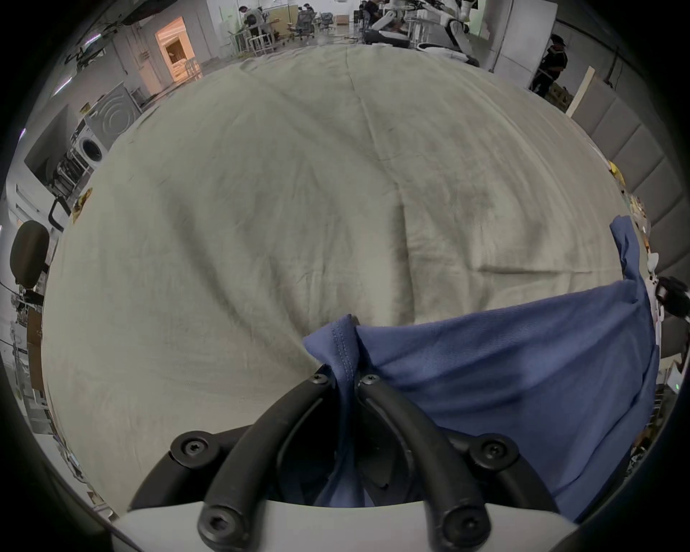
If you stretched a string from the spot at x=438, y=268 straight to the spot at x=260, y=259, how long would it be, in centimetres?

Estimated: 10.0 cm.

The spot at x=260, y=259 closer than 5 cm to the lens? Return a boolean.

false

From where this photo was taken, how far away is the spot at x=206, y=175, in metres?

Roughly 0.133 m.

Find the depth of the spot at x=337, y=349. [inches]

Maybe 3.5 in.

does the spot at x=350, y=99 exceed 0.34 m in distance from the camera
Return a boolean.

false

